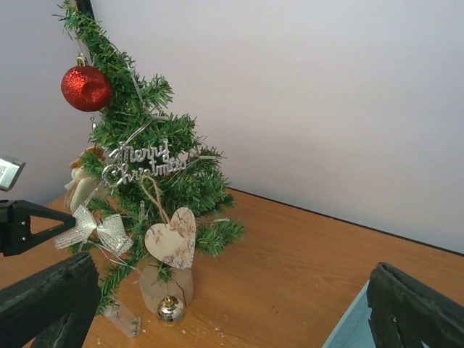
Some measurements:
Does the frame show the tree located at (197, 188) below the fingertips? No.
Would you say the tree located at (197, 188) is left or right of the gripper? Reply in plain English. Left for the tree located at (197, 188).
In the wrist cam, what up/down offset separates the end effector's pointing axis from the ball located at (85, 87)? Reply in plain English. Jog 0.016 meters up.
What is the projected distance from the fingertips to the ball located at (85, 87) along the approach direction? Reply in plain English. 0.228 meters along the approach axis.
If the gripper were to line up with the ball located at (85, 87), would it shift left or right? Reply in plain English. Confirmed: left.
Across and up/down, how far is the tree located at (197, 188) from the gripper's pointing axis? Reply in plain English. Move the gripper 0.050 meters left and 0.117 meters down.
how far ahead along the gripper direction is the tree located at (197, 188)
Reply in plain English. 0.250 meters.
